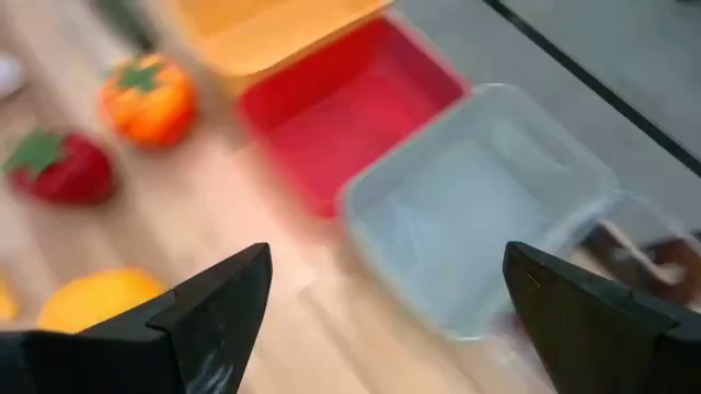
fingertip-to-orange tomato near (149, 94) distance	28.2 cm.
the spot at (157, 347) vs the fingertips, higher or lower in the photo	Lower.
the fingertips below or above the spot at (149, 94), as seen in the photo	Below.
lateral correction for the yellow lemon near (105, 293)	18.4 cm to the left.
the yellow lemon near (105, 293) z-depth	24.4 cm.
